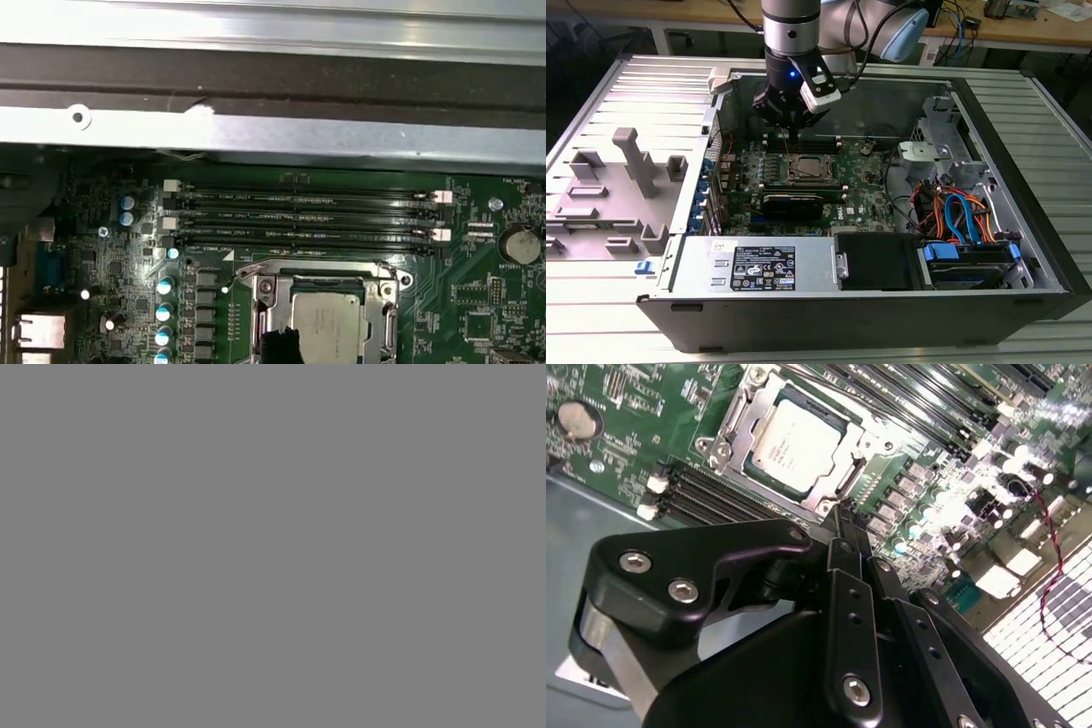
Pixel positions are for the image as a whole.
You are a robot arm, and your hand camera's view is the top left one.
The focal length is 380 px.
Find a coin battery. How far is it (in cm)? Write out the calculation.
Pixel: (520, 244)
Opposite edges: (512, 235), (536, 259)
Apparent span = √((536 − 512)² + (259 − 235)²) = 34 px
Actual span ≈ 2.0 cm
Depth = focal length × actual span / apparent span = 380 × 2.0 / 34 = 22.4 cm
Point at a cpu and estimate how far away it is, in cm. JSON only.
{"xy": [325, 323], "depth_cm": 21.2}
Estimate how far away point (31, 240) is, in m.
0.194
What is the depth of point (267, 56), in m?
0.070
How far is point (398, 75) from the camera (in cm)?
7.0
